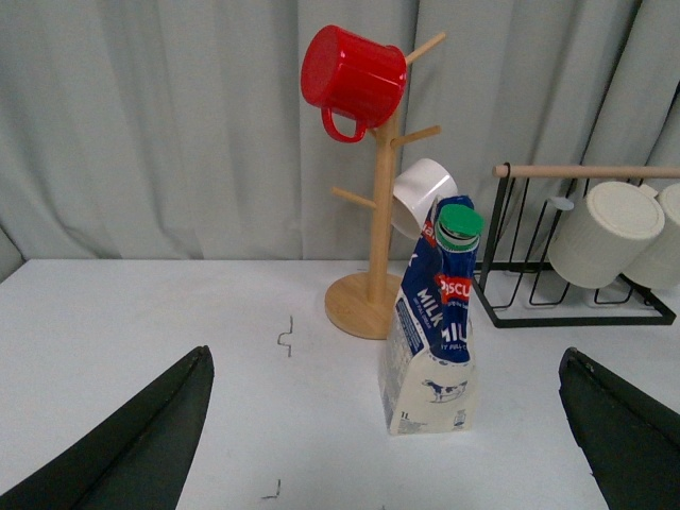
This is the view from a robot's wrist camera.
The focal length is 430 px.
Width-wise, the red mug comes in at nine centimetres.
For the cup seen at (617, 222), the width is eight centimetres.
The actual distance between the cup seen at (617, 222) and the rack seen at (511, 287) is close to nineteen centimetres.
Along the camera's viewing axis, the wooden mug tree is fifty-three centimetres out.
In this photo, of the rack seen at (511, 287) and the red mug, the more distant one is the rack.
